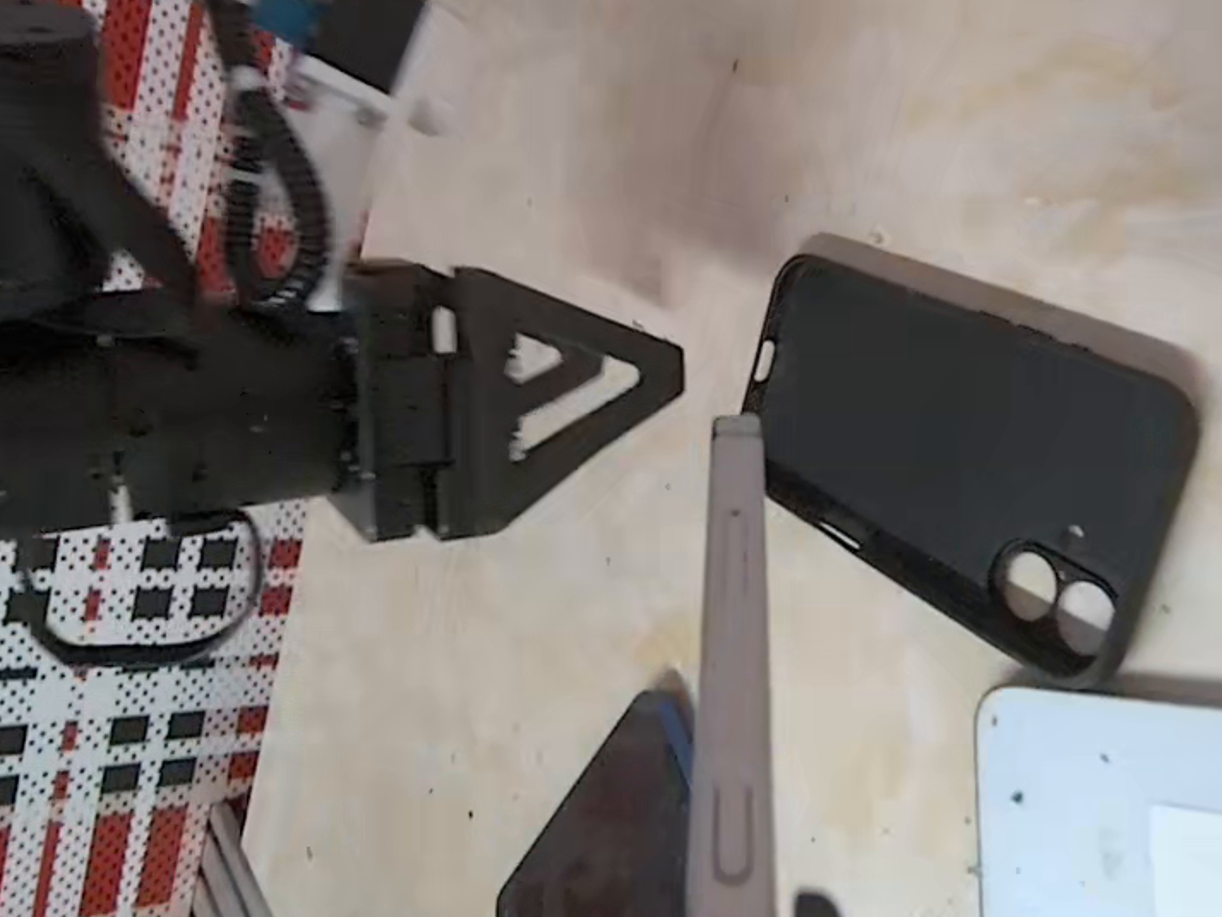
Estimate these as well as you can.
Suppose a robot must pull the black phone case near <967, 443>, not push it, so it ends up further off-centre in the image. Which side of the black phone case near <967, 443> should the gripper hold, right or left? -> right
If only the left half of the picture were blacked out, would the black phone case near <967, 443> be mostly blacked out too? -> no
